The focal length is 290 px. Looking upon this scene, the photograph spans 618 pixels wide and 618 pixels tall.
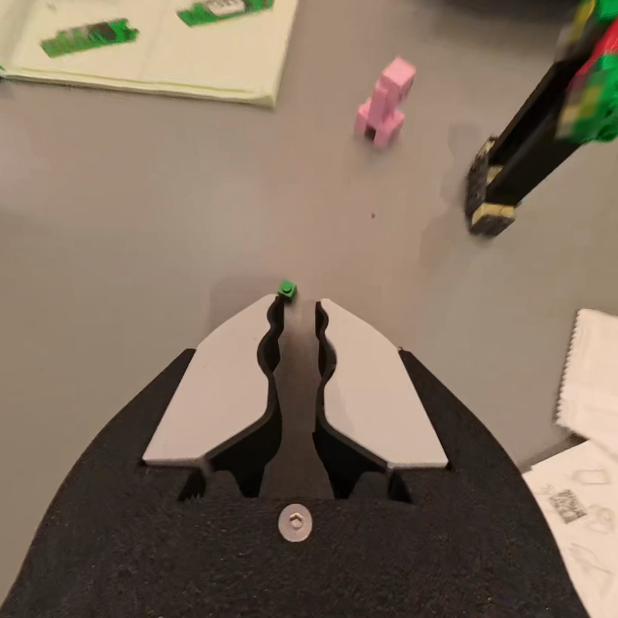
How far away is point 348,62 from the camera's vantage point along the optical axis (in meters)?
0.21

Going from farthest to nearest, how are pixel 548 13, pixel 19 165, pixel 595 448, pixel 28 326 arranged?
pixel 548 13
pixel 19 165
pixel 28 326
pixel 595 448

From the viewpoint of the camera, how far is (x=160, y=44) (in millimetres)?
210

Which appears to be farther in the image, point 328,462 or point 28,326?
point 28,326

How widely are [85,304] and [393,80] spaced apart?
206 mm

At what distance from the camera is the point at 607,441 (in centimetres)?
13.5

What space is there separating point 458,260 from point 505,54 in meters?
0.15

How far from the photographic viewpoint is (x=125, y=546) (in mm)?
43

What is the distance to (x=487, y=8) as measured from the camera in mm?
216

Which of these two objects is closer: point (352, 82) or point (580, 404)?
point (580, 404)

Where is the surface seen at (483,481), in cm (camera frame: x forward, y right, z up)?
(5.9, 3.5, -3.5)

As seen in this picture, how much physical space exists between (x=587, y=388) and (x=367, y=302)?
11.3 cm

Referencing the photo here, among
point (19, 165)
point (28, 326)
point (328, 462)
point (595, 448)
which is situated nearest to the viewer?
point (328, 462)

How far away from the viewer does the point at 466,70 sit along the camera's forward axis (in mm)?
202

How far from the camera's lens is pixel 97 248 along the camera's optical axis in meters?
0.17

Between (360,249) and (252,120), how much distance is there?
114 millimetres

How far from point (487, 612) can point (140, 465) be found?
0.07m

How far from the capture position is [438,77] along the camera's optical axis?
0.20 metres

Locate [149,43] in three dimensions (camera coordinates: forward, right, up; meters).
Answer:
(0.210, -0.114, 0.187)

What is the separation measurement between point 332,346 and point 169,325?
4.27 inches

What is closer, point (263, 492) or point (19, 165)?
point (263, 492)

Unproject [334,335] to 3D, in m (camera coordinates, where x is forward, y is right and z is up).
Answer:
(0.101, 0.008, -0.010)

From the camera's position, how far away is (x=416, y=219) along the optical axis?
0.18 m
